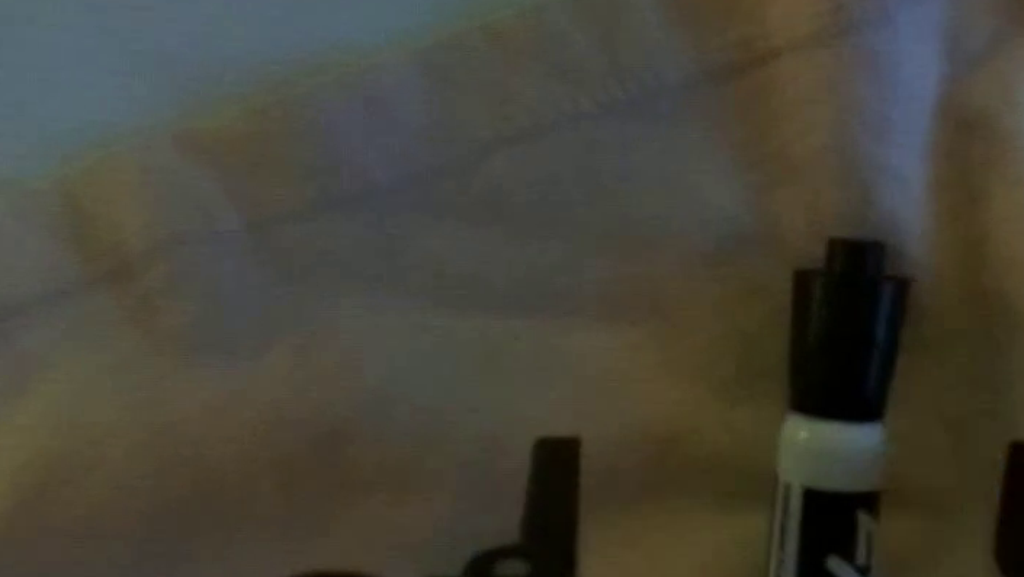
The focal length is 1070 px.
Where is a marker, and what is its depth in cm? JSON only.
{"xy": [844, 298], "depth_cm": 17.0}
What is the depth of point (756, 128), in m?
0.176
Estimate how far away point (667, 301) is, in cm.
18.3
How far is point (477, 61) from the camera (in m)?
0.180
